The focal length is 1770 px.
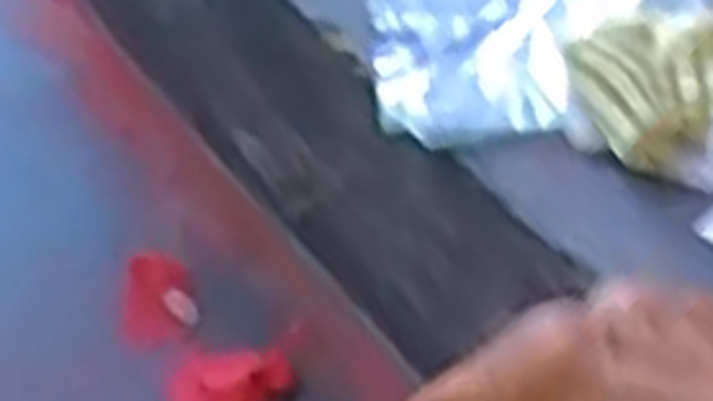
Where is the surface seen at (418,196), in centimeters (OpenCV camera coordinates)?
(3.0, -0.2, 86.5)

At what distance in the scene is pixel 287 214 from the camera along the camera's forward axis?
997 millimetres

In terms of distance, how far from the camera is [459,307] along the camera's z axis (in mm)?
881

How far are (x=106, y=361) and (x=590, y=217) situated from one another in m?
0.295

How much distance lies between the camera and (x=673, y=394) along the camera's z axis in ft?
1.047

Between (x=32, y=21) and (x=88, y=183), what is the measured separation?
161 mm

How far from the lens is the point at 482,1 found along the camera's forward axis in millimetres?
883

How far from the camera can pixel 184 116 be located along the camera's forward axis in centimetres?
105.4

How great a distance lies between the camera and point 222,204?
1018mm

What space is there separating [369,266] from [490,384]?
0.608 metres

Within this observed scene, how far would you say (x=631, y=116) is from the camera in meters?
0.815

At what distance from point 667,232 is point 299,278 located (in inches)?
10.52

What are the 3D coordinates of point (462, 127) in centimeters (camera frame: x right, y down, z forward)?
(4.9, -3.4, 82.9)

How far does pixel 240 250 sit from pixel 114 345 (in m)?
0.090

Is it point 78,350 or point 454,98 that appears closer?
point 454,98

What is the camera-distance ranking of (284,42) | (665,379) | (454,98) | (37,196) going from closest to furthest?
(665,379) → (454,98) → (284,42) → (37,196)

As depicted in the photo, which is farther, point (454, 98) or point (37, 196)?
point (37, 196)

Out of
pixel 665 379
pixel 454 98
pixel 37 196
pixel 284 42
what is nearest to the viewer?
pixel 665 379

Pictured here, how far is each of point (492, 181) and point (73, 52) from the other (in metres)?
0.386

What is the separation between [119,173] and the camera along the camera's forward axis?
1.030 metres

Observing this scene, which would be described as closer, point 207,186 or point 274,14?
point 274,14

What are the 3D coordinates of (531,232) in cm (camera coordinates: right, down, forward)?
(7.9, 1.5, 80.1)

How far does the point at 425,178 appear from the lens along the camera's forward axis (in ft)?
2.776
